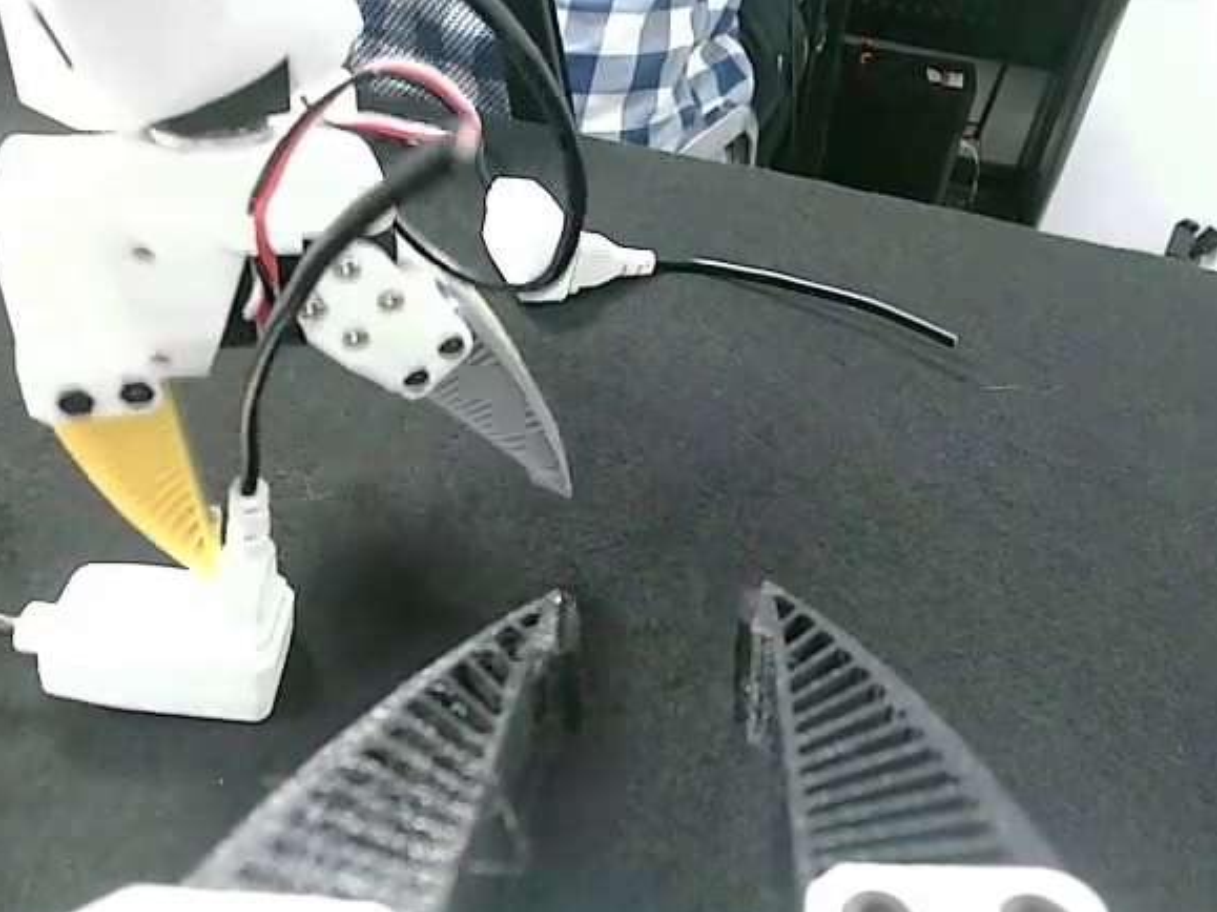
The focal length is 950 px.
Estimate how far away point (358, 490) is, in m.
0.269
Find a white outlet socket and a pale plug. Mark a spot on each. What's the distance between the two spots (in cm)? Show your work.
White outlet socket: at (146, 639), depth ≈ 20.8 cm
Pale plug: at (244, 526), depth ≈ 20.7 cm
Offset in the image plane ≈ 3.3 cm
Depth offset = 20.8 − 20.7 = 0.1 cm
Straight-line distance = √(offset in the image plane² + depth offset²) = √(3.3² + 0.1²) = 3.3 cm
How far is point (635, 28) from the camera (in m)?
0.689
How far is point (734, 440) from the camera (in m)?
0.292
